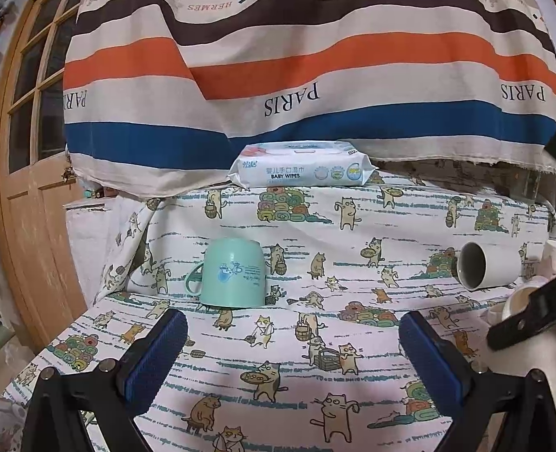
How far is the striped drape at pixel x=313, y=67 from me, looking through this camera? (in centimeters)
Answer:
39.2 cm
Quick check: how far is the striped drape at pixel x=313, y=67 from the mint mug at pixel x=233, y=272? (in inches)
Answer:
14.8 in
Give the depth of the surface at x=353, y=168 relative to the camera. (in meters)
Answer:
0.355 m
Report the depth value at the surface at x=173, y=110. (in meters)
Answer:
0.326 m
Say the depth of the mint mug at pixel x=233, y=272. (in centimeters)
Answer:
30.9 cm
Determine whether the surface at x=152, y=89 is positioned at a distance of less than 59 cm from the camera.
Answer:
yes
